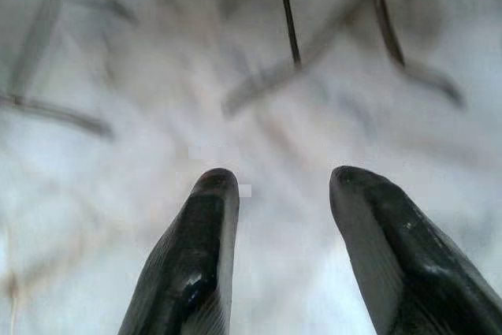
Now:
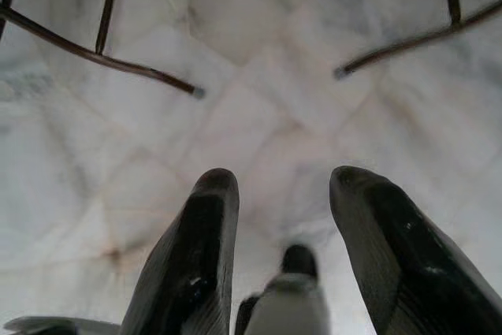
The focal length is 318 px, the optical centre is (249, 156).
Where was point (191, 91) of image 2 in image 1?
[99, 132]
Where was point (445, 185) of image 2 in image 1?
[311, 193]
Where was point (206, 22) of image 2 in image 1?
[121, 80]
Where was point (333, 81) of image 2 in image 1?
[225, 120]
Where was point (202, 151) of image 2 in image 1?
[106, 182]
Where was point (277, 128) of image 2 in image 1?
[172, 157]
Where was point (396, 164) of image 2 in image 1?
[270, 179]
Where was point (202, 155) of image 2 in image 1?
[106, 185]
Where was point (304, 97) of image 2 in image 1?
[197, 132]
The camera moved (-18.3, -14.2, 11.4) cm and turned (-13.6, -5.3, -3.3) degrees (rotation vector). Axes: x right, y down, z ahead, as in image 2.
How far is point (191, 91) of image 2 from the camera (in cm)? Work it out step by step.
In image 1: (99, 132)
Lens distortion: small
Corrected for the turn = (99, 132) rotated by (13.6, 5.3, 3.3) degrees = (131, 48)
Parallax in x = 131 - 191 = -60 px
Pixels from centre = 131 - 249 = -118 px
Depth = (focal length × move right - pixels from centre × move ahead) / parallax = (318 × (-18.3) - (-118) × 11.4) / (-60) = (-5819.4 - (-1345.2)) / (-60) = -4474.2 / (-60) = 74.6 cm
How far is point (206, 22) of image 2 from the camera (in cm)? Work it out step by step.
In image 1: (121, 80)
Lens distortion: small
Corrected for the turn = (121, 80) rotated by (13.6, 5.3, 3.3) degrees = (151, -9)
Parallax in x = 151 - 206 = -55 px
Pixels from centre = 151 - 249 = -98 px
Depth = (focal length × move right - pixels from centre × move ahead) / parallax = (318 × (-18.3) - (-98) × 11.4) / (-55) = (-5819.4 - (-1117.2)) / (-55) = -4702.2 / (-55) = 85.5 cm
